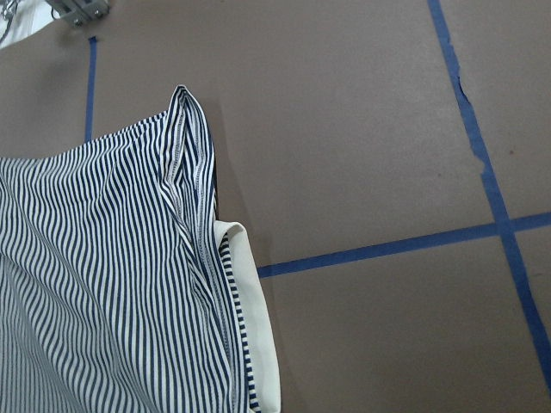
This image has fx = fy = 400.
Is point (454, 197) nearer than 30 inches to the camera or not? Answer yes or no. Yes
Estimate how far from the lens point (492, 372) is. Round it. 11 inches
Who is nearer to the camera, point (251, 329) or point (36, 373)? Point (251, 329)
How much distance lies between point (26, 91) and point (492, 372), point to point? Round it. 25 inches
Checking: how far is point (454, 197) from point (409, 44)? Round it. 6 inches
